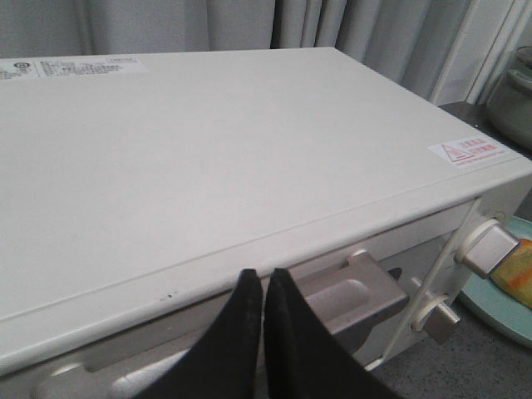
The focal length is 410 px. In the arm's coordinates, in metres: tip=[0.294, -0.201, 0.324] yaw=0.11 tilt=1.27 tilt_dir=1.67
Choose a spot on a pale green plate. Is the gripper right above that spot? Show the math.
Pale green plate: at (509, 316)
Where the gripper would land: (262, 326)
Error right in the picture ≈ 0.253 m
Error up in the picture ≈ 0.165 m
Picture right, in the arm's axes = (cos(yaw), sin(yaw)) = (cos(0.11), sin(0.11)) = (0.994, 0.110)
Picture up, in the arm's axes = (-sin(yaw), cos(yaw)) = (-0.110, 0.994)
Move = error right × picture right + error up × picture up = 0.253 × (0.994, 0.110) + 0.165 × (-0.110, 0.994) = (0.233, 0.192) m
Goal = tip + move = (0.294, -0.201) + (0.233, 0.192) = (0.527, -0.009) m
Distance to move = √(0.233² + 0.192²) = 0.302 m
Lined up (within 0.02 m)? 0.302 ≥ 0.02, so no
